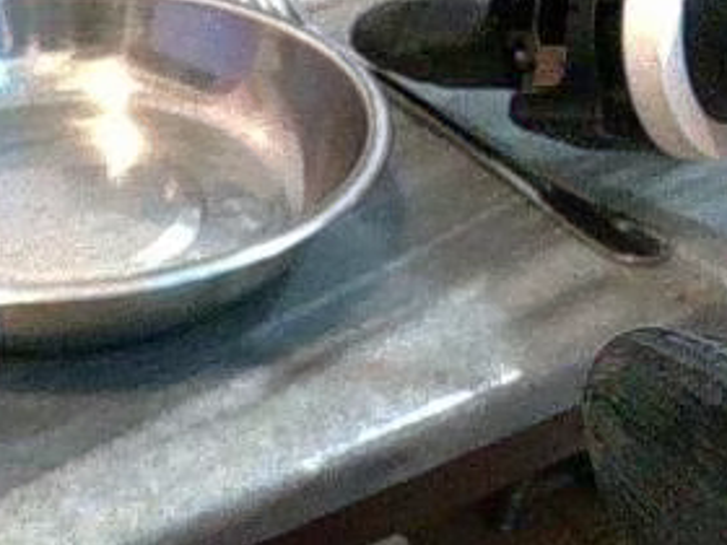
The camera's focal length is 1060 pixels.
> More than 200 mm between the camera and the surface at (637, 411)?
Nope.
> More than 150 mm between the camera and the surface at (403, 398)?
Yep.
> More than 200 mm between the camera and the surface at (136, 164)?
Yep.
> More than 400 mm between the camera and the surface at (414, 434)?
Nope.
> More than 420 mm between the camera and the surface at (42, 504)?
Nope.
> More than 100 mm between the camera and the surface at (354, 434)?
Yep.
